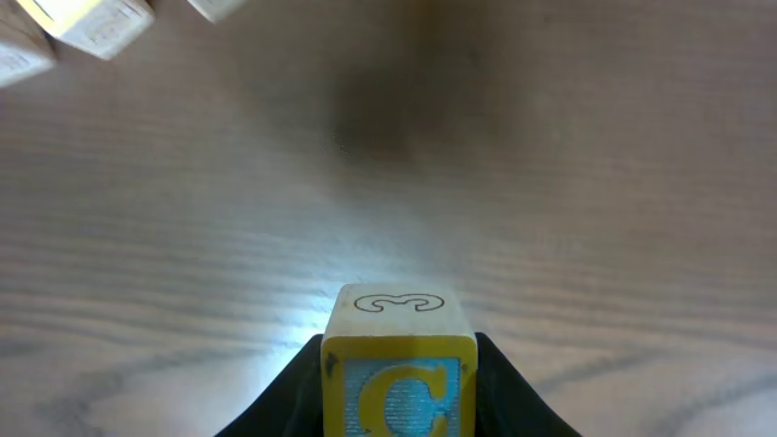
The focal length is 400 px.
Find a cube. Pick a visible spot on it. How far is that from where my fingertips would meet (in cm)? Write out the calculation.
Where the fingertips would meet: at (387, 358), depth ≈ 9.5 cm
Cube: at (401, 344), depth ≈ 7.6 cm
Ahead = object depth - fingertip depth = 7.6 - 9.5 = -1.9 cm
Right of the fingertips ≈ 0.3 cm
Down from the fingertips ≈ -1.0 cm
Distance = sqrt(ahead^2 + right^2 + down^2) = sqrt((-1.9)^2 + 0.3^2 + (-1.0)^2) = 2.2 cm
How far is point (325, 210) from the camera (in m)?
0.183
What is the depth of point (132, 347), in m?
0.182
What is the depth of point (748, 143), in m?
0.198
